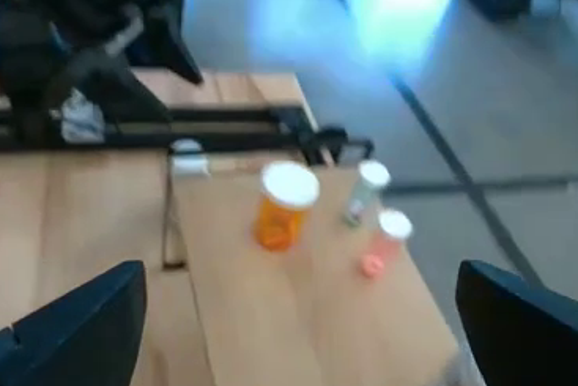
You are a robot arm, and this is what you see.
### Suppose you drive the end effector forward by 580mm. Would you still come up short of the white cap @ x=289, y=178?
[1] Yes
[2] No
[2] No

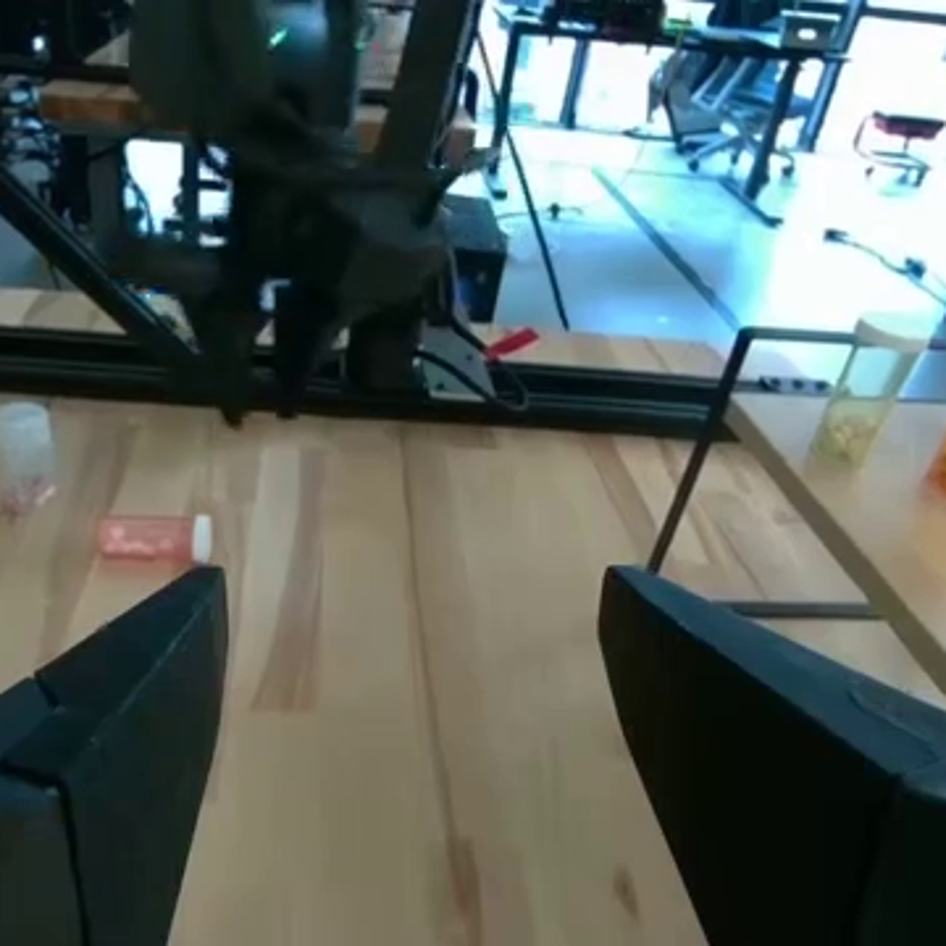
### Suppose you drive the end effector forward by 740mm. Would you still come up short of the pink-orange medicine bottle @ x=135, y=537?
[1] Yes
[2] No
[2] No

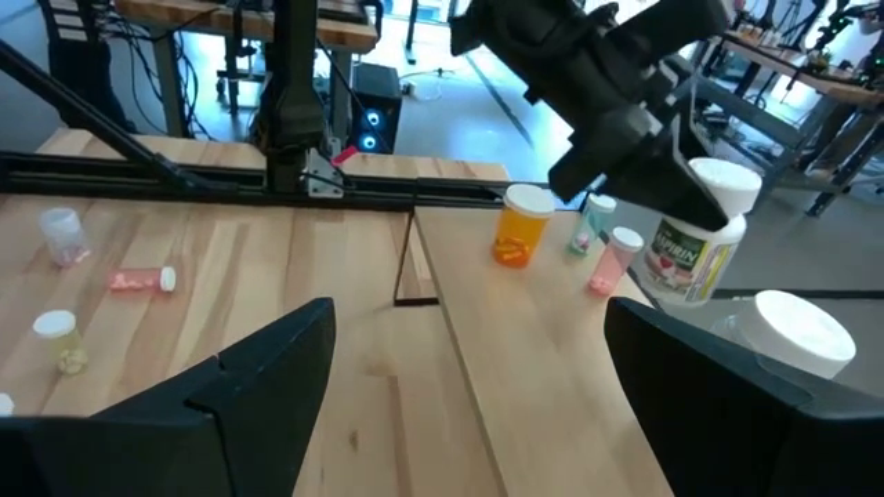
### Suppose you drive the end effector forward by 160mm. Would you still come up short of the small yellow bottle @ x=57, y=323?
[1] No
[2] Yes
[2] Yes

